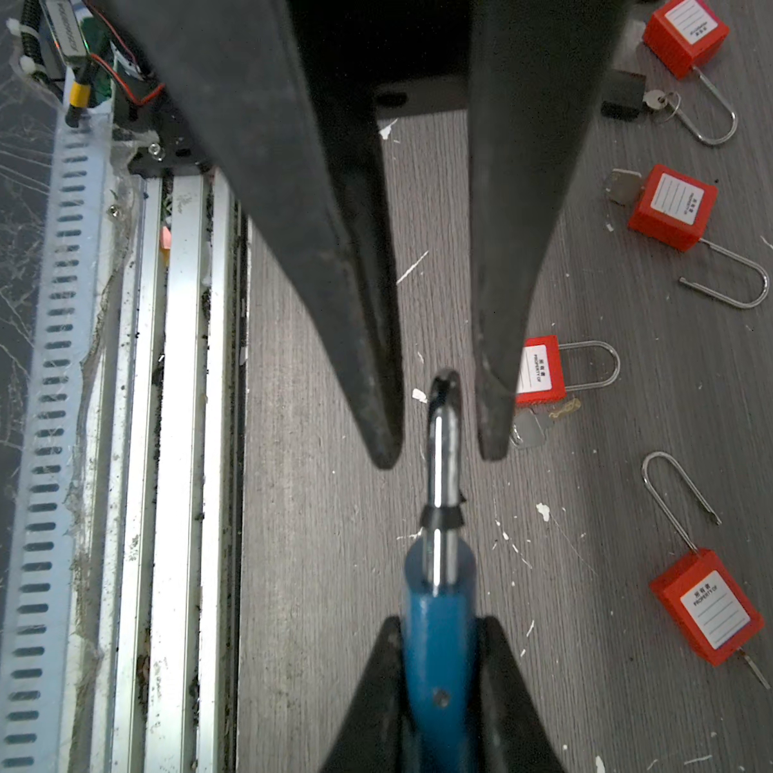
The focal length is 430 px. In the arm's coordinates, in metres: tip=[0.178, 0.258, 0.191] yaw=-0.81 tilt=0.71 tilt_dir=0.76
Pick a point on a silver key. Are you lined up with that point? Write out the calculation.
Silver key: pixel (529, 428)
Going straight down, the gripper lands at: (435, 550)
Error right in the image ≈ 0.063 m
Error up in the image ≈ 0.070 m
Image right, in the arm's axes = (cos(yaw), sin(yaw)) = (cos(-0.81), sin(-0.81)) = (0.689, -0.724)
Image up, in the arm's axes = (-sin(yaw), cos(yaw)) = (0.724, 0.689)
Move = error right × image right + error up × image up = 0.063 × (0.689, -0.724) + 0.070 × (0.724, 0.689) = (0.094, 0.003) m
Goal = tip + move = (0.178, 0.258) + (0.094, 0.003) = (0.272, 0.261) m
Distance to move = √(0.094² + 0.003²) = 0.094 m
Lined up (within 0.02 m)? 0.094 ≥ 0.02, so no
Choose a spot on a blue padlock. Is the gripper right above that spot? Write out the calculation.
Blue padlock: pixel (438, 641)
Going straight down, the gripper lands at: (435, 550)
Error right in the image ≈ 0.001 m
Error up in the image ≈ 0.006 m (measured parallel to the ground, though from here the point appears below the landing spot)
Image right, in the arm's axes = (cos(yaw), sin(yaw)) = (cos(-0.81), sin(-0.81)) = (0.689, -0.724)
Image up, in the arm's axes = (-sin(yaw), cos(yaw)) = (0.724, 0.689)
Move = error right × image right + error up × image up = 0.001 × (0.689, -0.724) + 0.006 × (0.724, 0.689) = (0.005, 0.003) m
Goal = tip + move = (0.178, 0.258) + (0.005, 0.003) = (0.183, 0.261) m
Distance to move = √(0.005² + 0.003²) = 0.006 m
Lined up (within 0.02 m)? 0.006 < 0.02, so yes
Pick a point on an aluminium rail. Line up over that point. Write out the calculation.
Aluminium rail: pixel (170, 469)
Going straight down, the gripper lands at: (435, 550)
Error right in the image ≈ -0.170 m
Error up in the image ≈ 0.047 m
Image right, in the arm's axes = (cos(yaw), sin(yaw)) = (cos(-0.81), sin(-0.81)) = (0.689, -0.724)
Image up, in the arm's axes = (-sin(yaw), cos(yaw)) = (0.724, 0.689)
Move = error right × image right + error up × image up = -0.170 × (0.689, -0.724) + 0.047 × (0.724, 0.689) = (-0.083, 0.155) m
Goal = tip + move = (0.178, 0.258) + (-0.083, 0.155) = (0.095, 0.413) m
Distance to move = √((-0.083)² + 0.155²) = 0.176 m
Lined up already (within 0.02 m)? 0.176 ≥ 0.02, so no
